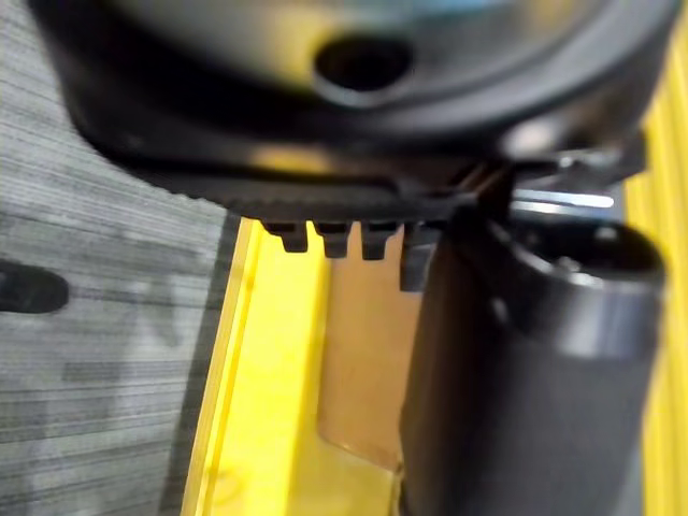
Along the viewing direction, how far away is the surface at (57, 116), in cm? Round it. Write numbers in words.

fifty-one centimetres

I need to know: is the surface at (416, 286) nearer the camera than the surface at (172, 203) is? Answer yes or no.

yes

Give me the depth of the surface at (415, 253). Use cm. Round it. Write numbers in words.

thirteen centimetres

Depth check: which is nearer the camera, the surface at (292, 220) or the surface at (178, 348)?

the surface at (292, 220)

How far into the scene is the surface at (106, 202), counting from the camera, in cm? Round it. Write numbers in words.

fifty-six centimetres

